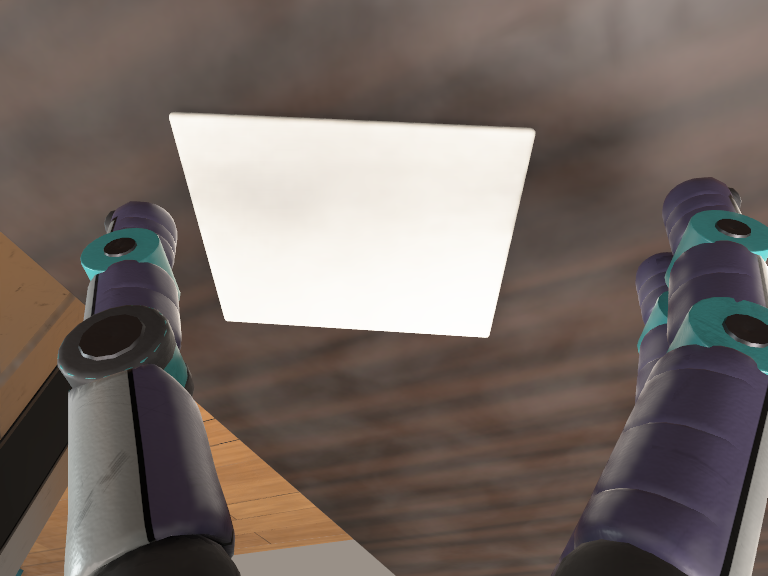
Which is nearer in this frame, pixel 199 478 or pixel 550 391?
pixel 199 478

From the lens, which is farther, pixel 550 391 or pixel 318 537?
pixel 318 537

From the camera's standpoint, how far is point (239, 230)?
156mm

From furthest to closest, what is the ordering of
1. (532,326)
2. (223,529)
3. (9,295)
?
1. (9,295)
2. (532,326)
3. (223,529)

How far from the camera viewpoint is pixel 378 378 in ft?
0.672

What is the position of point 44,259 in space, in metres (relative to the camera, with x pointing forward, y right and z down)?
(0.175, -0.122, -0.010)

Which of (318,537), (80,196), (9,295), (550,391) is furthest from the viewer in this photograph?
(318,537)

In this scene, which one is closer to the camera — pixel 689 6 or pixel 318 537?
pixel 689 6

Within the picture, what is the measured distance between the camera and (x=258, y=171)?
14.2 cm

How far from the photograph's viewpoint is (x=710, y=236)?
86mm

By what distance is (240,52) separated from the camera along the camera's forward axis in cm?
12.4

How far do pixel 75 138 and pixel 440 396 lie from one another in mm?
161

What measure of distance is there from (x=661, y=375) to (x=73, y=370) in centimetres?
8.6

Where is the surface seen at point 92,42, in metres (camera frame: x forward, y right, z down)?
(0.125, -0.075, -0.063)

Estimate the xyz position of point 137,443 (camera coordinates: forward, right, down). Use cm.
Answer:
(6.5, -3.3, 2.1)

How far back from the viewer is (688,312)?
71mm

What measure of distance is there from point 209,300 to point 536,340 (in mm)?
123

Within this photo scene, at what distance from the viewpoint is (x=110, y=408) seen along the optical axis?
6.9cm

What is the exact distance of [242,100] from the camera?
0.432ft

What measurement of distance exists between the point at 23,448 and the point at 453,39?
0.446 m

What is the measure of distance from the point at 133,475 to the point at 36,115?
126 mm

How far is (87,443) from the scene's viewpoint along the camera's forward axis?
66 millimetres

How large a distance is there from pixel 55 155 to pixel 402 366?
0.139 meters
